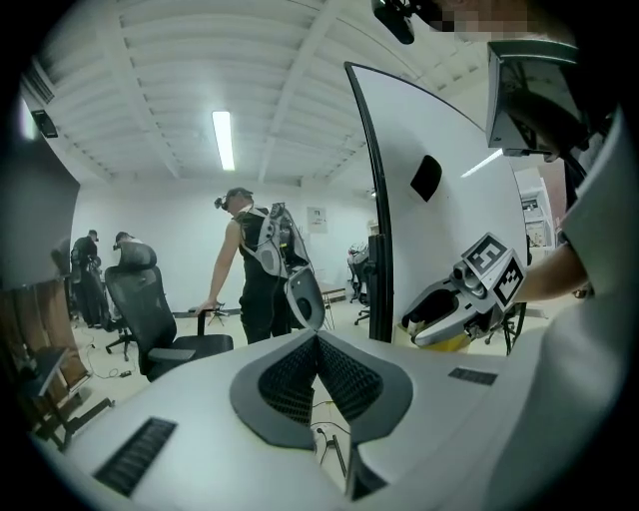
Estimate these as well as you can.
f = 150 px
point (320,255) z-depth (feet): 10.9
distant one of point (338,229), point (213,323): point (338,229)
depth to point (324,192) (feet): 11.3
